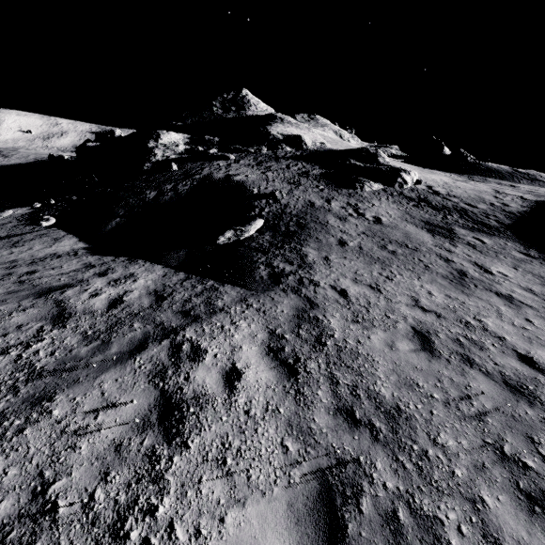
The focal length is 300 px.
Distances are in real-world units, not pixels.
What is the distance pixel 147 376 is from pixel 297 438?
102 inches

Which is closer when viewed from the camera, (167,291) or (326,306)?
(326,306)

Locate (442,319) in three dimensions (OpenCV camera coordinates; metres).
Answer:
(4.12, 1.11, 7.24)

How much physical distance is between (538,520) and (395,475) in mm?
1591

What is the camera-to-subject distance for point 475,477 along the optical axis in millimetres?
3941

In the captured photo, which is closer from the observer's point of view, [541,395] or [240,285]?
[541,395]

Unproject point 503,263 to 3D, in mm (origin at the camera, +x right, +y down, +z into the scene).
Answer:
(8445, -349, 10794)

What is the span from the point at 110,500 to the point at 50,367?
280 centimetres

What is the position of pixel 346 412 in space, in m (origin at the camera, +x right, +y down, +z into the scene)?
(1.17, 2.20, 4.78)

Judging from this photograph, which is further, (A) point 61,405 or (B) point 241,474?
(A) point 61,405

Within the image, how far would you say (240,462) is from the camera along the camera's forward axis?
4.04m

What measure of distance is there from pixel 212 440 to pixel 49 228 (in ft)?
53.3

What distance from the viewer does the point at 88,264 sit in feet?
34.7

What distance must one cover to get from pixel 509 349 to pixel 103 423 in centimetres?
762

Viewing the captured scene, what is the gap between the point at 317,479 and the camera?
155 inches

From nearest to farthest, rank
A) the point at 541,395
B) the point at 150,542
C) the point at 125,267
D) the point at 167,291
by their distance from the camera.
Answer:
the point at 150,542 < the point at 541,395 < the point at 167,291 < the point at 125,267

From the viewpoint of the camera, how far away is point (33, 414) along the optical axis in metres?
4.27

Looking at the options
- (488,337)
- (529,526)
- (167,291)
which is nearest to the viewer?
(529,526)

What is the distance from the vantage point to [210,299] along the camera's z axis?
771cm

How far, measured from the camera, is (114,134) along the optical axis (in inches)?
1438

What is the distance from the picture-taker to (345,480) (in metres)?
3.91

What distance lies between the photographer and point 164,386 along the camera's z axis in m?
4.95

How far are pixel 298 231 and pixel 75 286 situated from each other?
828cm
